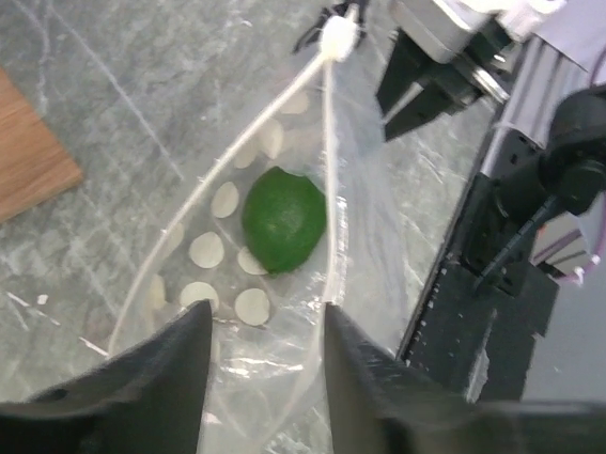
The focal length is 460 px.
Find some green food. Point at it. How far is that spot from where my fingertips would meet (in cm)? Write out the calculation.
Where the fingertips would meet: at (268, 313), depth ≈ 14.9 cm
Green food: at (283, 214), depth ≈ 34.8 cm
Ahead = object depth - fingertip depth = 34.8 - 14.9 = 19.9 cm
Right of the fingertips ≈ 0.3 cm
Down from the fingertips ≈ -5.1 cm
Total distance = √(ahead² + right² + down²) = √(19.9² + 0.3² + (-5.1)²) = 20.5 cm
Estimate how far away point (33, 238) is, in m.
0.331
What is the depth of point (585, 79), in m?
0.620
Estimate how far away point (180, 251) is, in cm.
36.3
